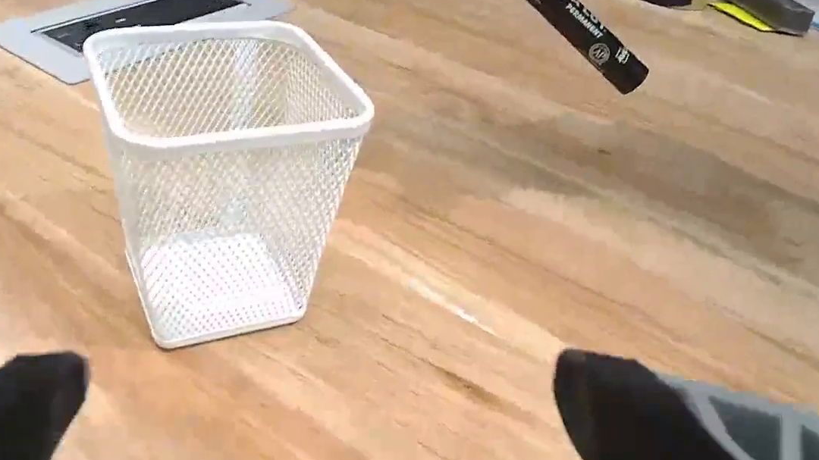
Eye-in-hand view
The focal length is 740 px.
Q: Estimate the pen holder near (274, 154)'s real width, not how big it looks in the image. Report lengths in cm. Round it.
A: Somewhere near 9 cm.
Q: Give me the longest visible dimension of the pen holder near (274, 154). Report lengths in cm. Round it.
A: I'd guess 14 cm.
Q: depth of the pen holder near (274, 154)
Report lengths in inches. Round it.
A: 10 in.
